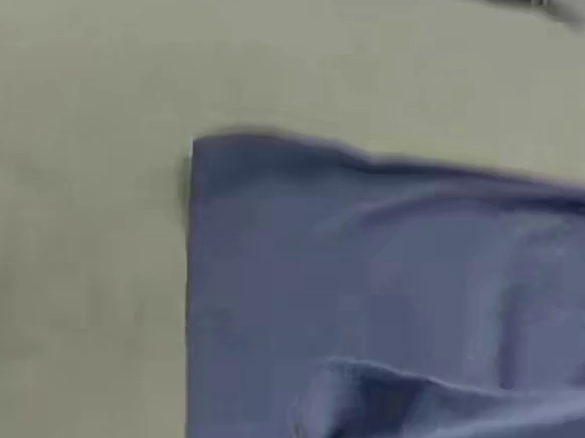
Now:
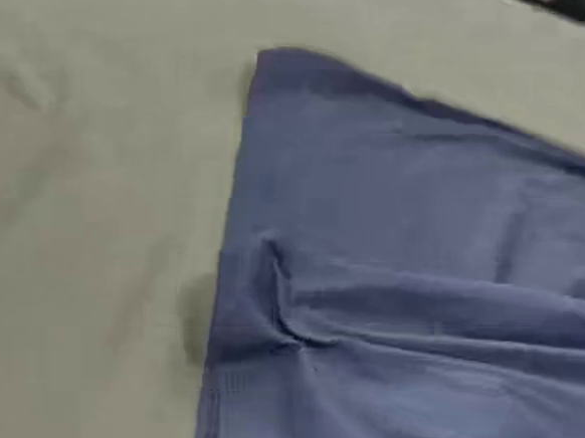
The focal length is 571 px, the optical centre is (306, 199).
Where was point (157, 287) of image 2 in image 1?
out of view
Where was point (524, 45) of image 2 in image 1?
[479, 58]
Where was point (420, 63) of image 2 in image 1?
[372, 110]
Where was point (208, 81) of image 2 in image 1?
[141, 194]
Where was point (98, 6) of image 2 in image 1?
[11, 111]
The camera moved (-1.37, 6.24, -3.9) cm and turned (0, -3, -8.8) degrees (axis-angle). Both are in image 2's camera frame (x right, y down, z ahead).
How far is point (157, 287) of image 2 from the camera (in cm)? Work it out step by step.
Same point in image 1: out of view, so can't triangulate
Depth by eye ≈ 22.5 cm
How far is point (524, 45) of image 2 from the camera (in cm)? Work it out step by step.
Same point in image 1: (479, 58)
Lens distortion: too large to triangulate
Depth by eye ≈ 72.3 cm
